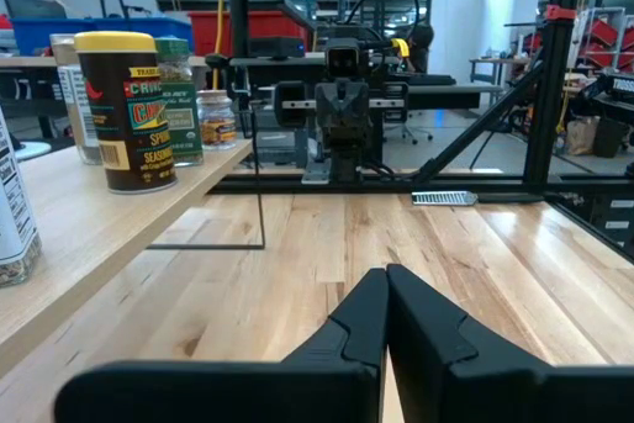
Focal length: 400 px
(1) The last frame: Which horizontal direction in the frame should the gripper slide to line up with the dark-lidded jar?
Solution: left
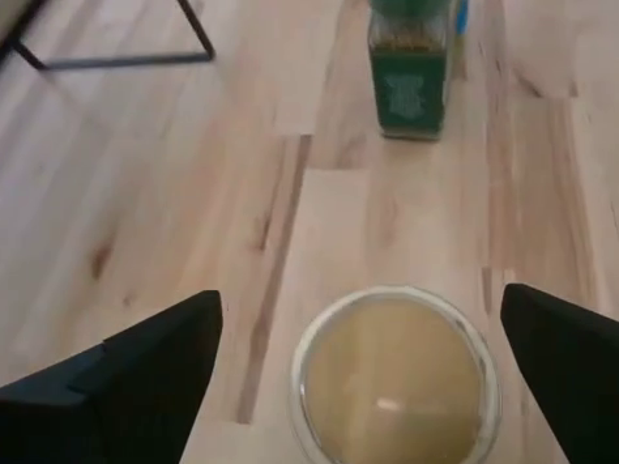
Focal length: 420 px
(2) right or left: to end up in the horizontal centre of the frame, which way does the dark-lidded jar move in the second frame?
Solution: left
